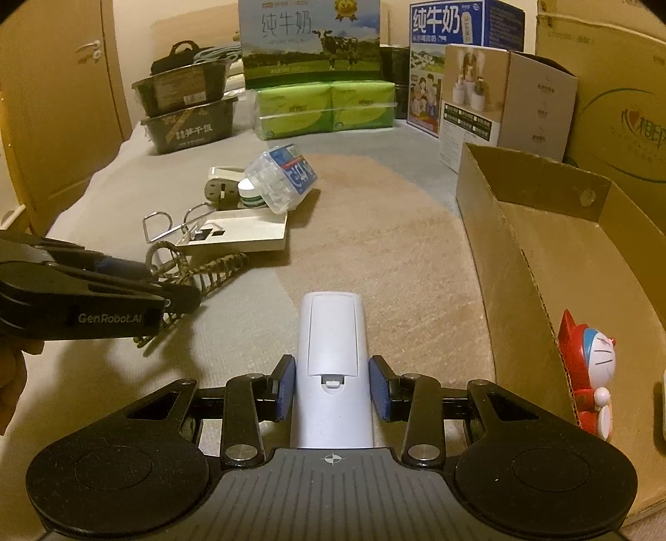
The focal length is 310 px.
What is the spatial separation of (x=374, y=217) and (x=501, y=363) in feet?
0.605

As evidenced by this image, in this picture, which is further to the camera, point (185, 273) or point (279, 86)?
point (279, 86)

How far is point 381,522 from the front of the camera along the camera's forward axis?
39 millimetres

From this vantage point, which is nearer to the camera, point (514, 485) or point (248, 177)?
point (514, 485)

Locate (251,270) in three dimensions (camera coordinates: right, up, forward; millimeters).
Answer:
(-62, 14, 234)

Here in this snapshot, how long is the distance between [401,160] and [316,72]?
10.81 inches

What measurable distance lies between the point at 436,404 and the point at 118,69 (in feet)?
6.212

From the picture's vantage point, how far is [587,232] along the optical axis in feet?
0.880

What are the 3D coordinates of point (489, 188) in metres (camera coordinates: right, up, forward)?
(0.110, 0.070, 0.190)

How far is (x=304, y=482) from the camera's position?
50mm

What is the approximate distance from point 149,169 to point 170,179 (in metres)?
0.106

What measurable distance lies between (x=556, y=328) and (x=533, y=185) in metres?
0.190

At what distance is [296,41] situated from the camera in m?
0.437

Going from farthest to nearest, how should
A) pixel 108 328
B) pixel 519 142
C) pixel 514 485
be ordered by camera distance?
pixel 519 142 → pixel 108 328 → pixel 514 485

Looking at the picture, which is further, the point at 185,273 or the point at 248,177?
the point at 248,177

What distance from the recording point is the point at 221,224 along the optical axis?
0.266 metres

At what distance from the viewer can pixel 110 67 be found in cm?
99.2

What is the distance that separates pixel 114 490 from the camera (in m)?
0.037

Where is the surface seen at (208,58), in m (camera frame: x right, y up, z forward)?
(-0.473, 0.879, 0.879)

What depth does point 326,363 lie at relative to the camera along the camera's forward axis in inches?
5.28

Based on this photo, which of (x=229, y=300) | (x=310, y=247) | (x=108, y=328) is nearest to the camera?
(x=108, y=328)

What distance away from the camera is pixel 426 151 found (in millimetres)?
441

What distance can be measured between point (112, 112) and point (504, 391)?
1.912m
